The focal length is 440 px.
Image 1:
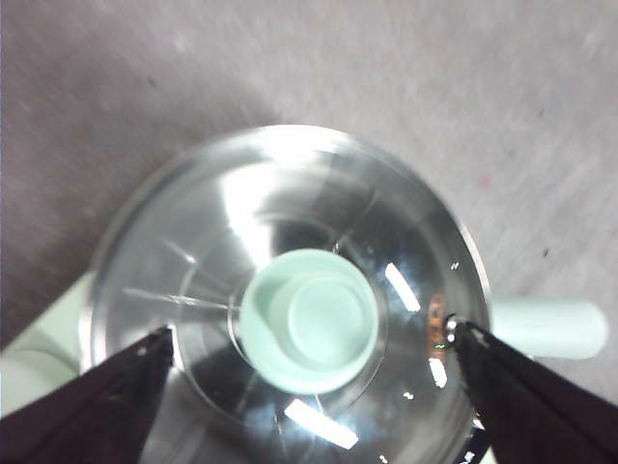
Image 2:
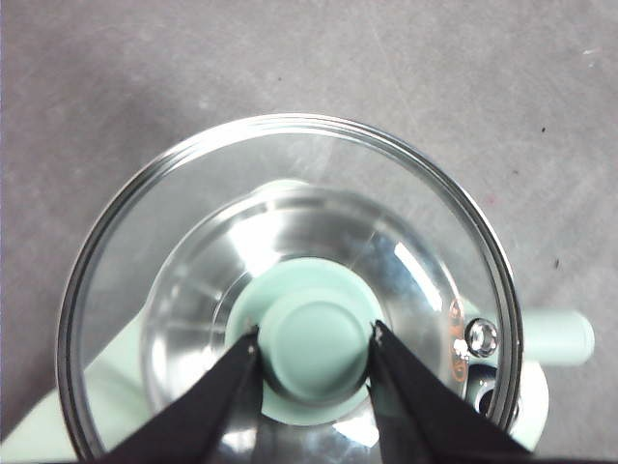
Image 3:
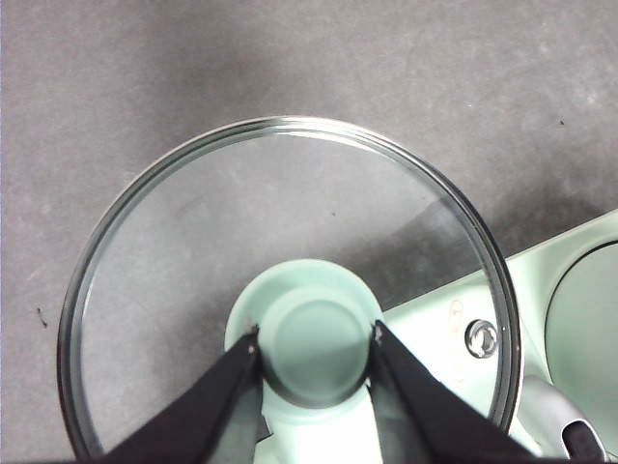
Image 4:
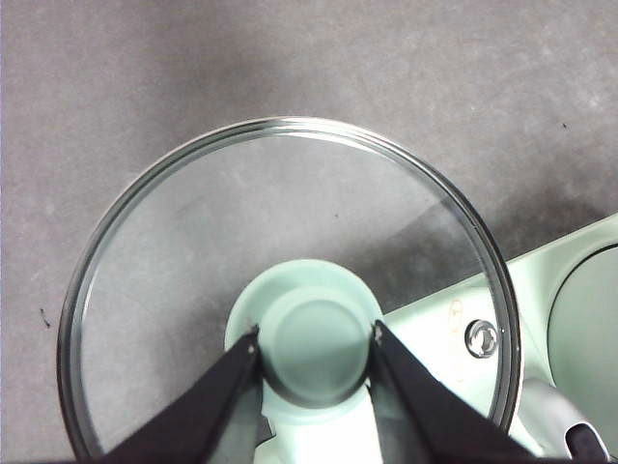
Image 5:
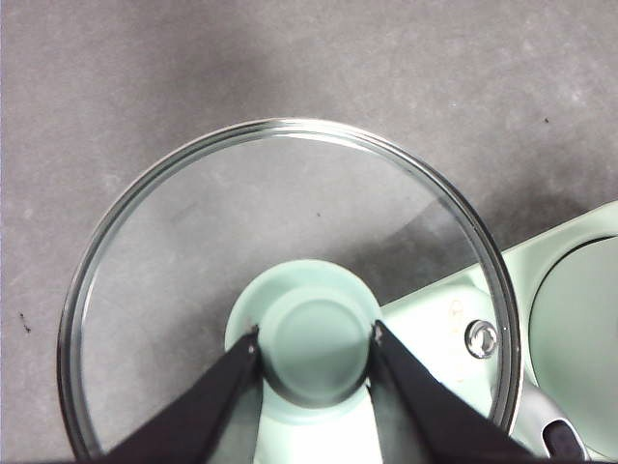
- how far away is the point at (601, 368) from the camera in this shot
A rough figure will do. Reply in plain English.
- Its depth is about 23 centimetres.
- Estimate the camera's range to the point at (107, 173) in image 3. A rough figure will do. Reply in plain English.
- About 35 centimetres.
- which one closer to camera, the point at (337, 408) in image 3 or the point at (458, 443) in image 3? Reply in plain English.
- The point at (458, 443) in image 3, by the look of it.
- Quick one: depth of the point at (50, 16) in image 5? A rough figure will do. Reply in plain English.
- Maybe 37 centimetres.
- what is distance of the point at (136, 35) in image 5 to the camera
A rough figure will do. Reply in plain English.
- The camera is 37 centimetres from the point at (136, 35) in image 5.
